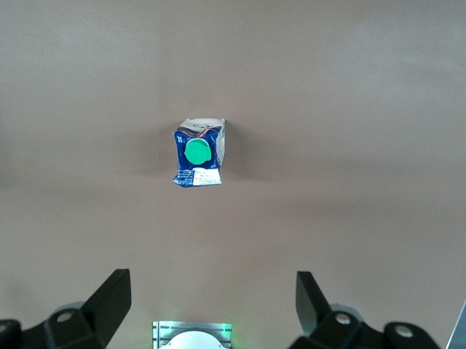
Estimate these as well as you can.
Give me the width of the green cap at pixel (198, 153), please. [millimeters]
33
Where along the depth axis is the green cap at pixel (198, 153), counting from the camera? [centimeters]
36.7
